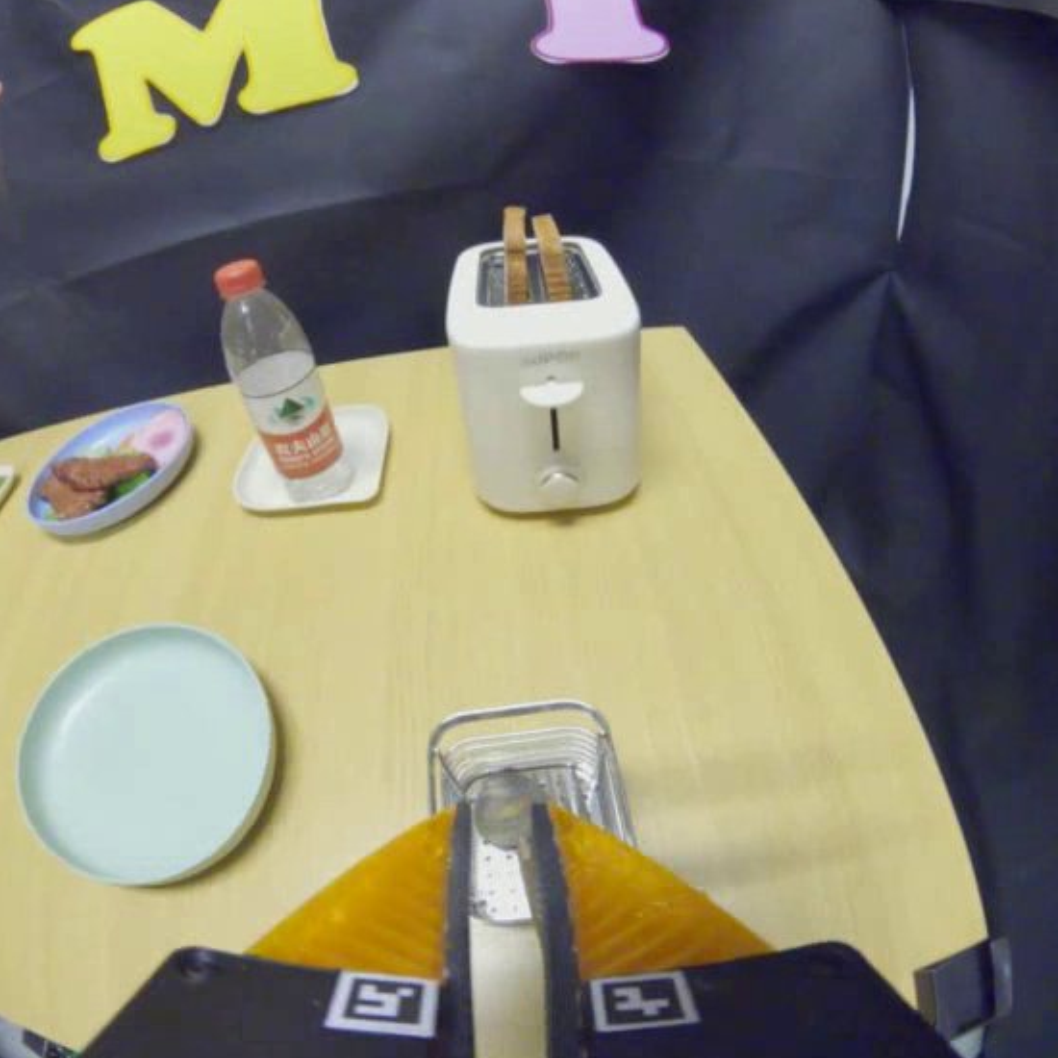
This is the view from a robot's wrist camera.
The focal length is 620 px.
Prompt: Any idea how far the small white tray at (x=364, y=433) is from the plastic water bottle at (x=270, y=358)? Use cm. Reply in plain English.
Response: About 16.7cm, straight-line.

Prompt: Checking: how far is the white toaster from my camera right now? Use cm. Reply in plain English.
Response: Estimated at 36.7cm.

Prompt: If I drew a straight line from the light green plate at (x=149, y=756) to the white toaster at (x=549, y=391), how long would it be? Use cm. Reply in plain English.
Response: approx 36.9cm

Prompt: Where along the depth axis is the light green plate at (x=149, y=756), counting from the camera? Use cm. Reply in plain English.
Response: Around 32.8cm.

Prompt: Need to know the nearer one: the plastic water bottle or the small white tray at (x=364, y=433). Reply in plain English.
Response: Pretty sure it's the plastic water bottle.

